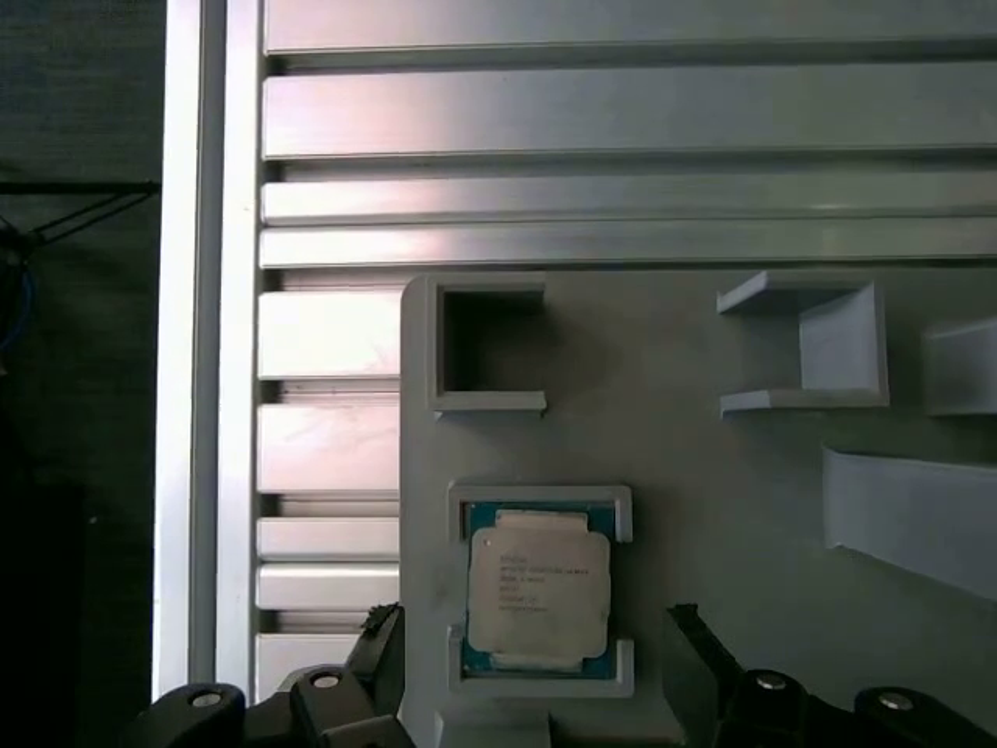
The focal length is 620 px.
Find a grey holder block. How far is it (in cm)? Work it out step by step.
Pixel: (838, 310)
Edge pixels: (799, 271), (805, 407)
Size in the image = √((805 − 799)² + (407 − 271)²) = 136 px
Actual size ≈ 3.8 cm
Distance = focal length × actual size / size in the image = 620 × 3.8 / 136 = 17.3 cm
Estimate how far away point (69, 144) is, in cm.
112.4
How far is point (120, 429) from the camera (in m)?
1.070
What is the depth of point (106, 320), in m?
1.089
